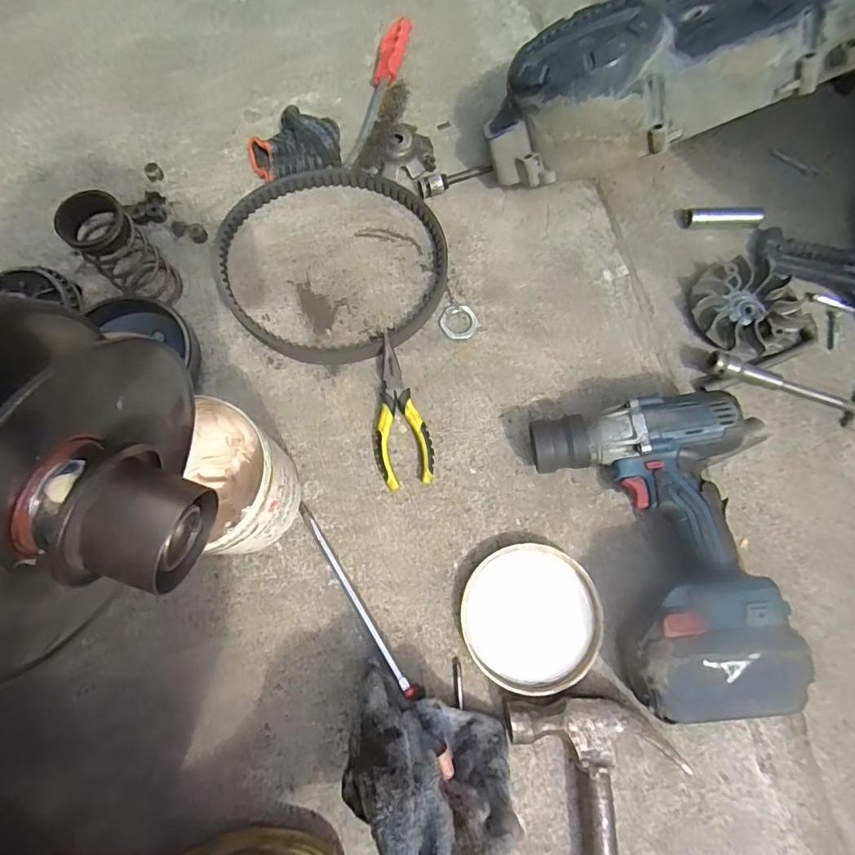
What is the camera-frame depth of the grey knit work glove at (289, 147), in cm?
59.2
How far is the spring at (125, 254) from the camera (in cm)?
49.6
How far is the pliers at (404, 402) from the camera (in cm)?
51.0
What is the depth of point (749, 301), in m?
0.521
